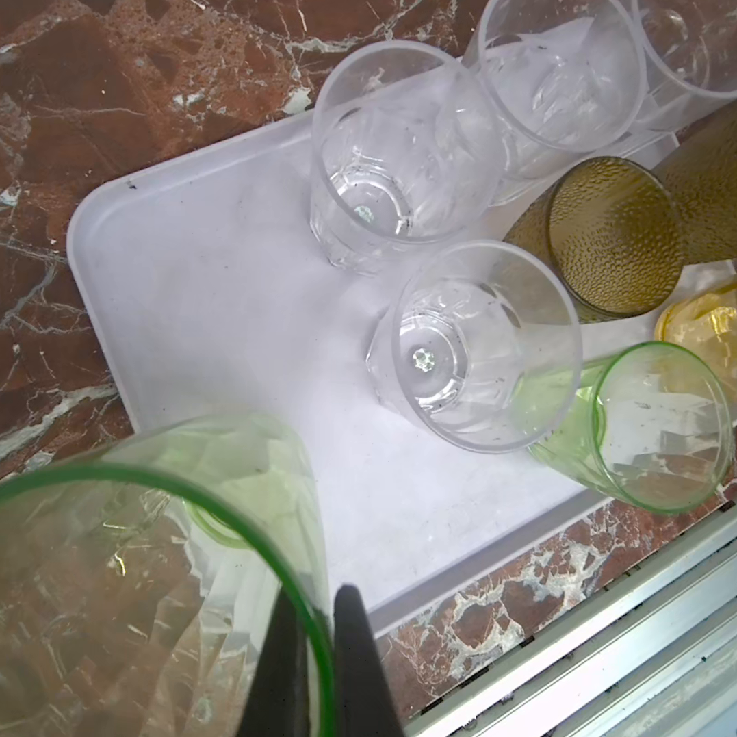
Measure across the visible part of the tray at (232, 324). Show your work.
True span ≈ 28.4 cm
Opposite edges: (144, 170), (464, 584)
Apparent span = sqrt((464 - 144)^2 + (584 - 170)^2) = 523 px
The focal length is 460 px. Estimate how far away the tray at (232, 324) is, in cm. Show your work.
Distance = focal length * true span / apparent span = 460 * 28.4 / 523 = 25.0 cm
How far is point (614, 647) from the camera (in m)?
0.28
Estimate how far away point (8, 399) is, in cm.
24.7
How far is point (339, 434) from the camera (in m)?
0.27
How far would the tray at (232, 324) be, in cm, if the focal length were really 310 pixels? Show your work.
Distance = focal length * true span / apparent span = 310 * 28.4 / 523 = 16.8 cm
